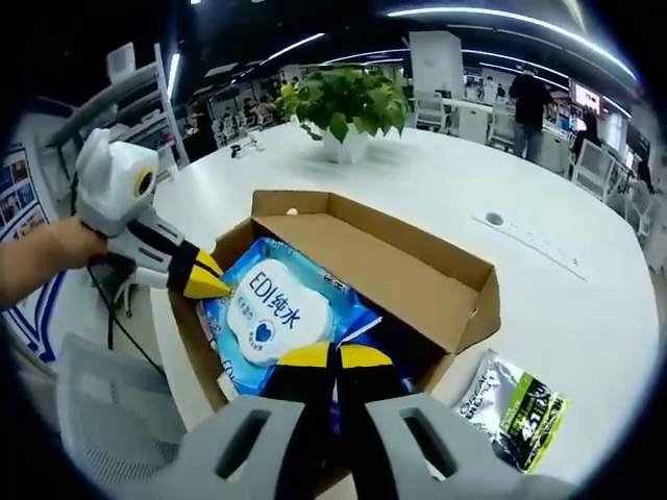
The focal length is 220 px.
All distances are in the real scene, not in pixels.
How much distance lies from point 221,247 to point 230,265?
33 millimetres

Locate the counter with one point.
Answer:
(542, 281)

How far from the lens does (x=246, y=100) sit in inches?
188.77

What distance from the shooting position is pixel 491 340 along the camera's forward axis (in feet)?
0.642

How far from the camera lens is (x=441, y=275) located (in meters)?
0.261

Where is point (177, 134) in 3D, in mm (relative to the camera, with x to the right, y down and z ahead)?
(-1423, -1015, 1430)

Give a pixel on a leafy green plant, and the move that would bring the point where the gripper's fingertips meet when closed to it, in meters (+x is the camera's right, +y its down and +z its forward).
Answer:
(349,103), offset (0.028, -0.423, 0.352)

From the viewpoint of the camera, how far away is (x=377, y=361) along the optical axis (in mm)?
87

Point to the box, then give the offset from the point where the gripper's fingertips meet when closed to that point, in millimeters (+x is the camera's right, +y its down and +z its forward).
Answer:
(418, 266), offset (98, -30, 142)

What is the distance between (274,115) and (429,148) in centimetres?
558.4

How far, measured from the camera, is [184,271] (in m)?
0.163

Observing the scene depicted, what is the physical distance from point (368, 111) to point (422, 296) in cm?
50.0

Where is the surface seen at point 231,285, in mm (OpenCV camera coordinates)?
(-102, 40, 201)

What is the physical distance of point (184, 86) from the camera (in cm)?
364.5

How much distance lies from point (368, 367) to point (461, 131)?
317.5 centimetres

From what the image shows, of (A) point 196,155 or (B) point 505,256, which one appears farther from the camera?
(A) point 196,155

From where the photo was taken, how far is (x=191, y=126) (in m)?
4.215

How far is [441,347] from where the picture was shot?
13.1 cm

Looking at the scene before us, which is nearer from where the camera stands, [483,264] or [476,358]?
[476,358]

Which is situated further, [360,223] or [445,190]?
[445,190]
